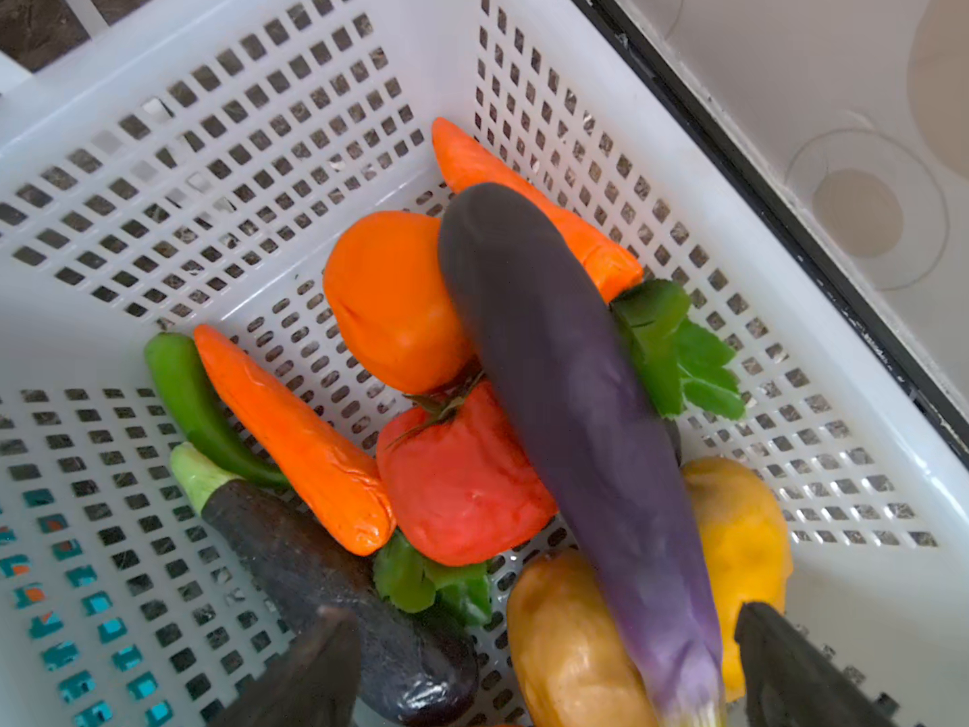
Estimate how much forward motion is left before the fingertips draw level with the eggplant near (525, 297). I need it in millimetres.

Roughly 69mm ahead of the tips.

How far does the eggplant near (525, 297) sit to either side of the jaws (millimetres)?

6mm left.

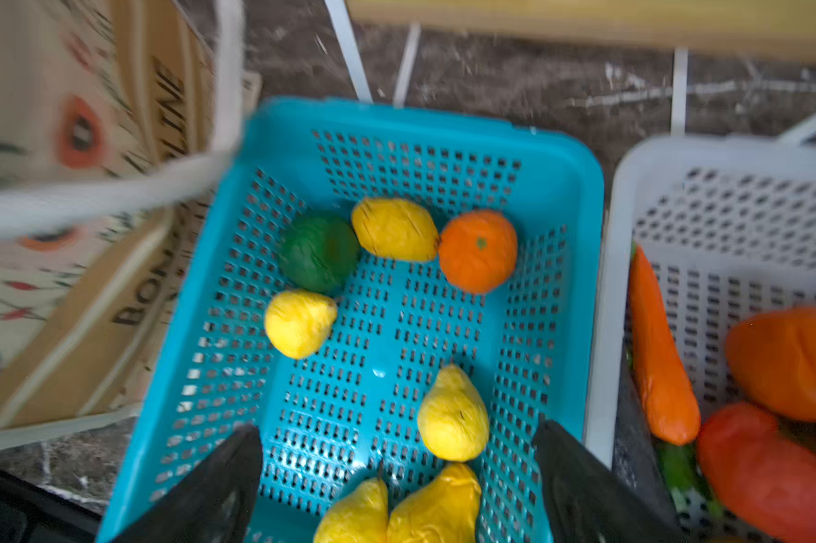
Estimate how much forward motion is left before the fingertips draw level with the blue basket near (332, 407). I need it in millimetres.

Roughly 140mm ahead of the tips.

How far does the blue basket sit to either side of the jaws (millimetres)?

59mm left.

